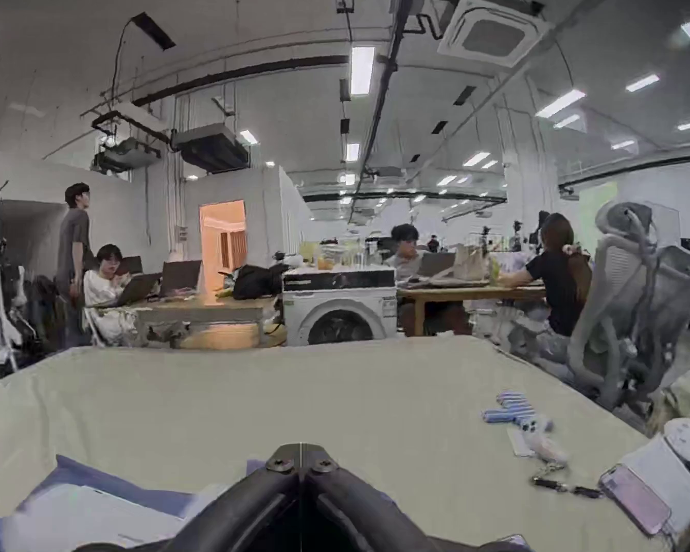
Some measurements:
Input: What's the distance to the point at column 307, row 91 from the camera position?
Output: Approximately 256.7 in.
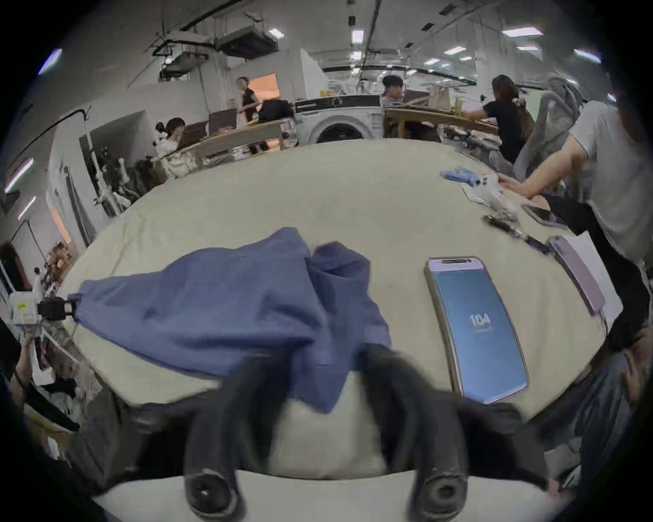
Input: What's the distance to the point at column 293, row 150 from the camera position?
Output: Approximately 33.9 in.
